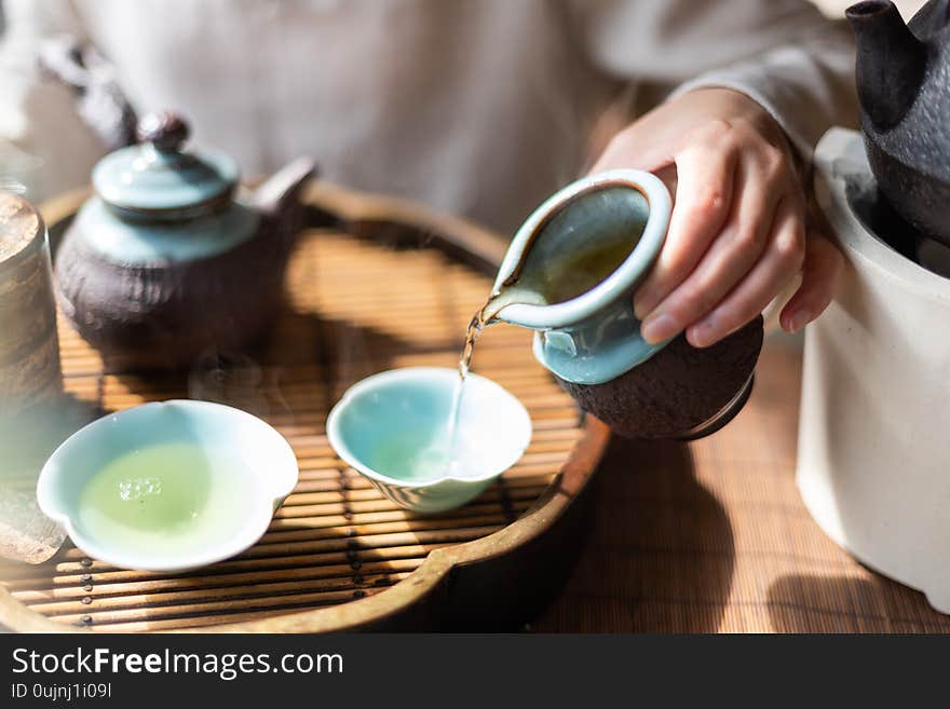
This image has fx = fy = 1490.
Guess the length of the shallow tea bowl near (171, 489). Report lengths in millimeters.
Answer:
~91 mm
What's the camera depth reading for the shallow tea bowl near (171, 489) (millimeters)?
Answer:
~525 mm
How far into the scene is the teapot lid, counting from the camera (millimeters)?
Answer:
~592 mm
